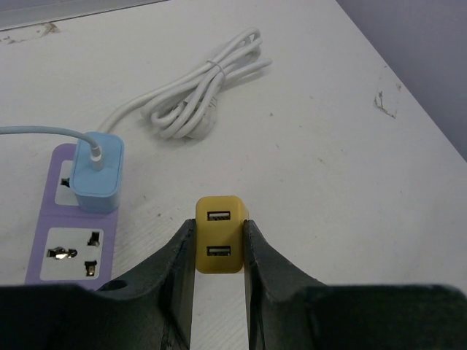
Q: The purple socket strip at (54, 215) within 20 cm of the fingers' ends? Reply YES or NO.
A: YES.
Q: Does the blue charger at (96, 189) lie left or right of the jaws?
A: Left.
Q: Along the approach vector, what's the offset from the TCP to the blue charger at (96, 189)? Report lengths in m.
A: 0.026 m.
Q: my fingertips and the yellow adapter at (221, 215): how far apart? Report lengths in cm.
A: 0.5 cm.
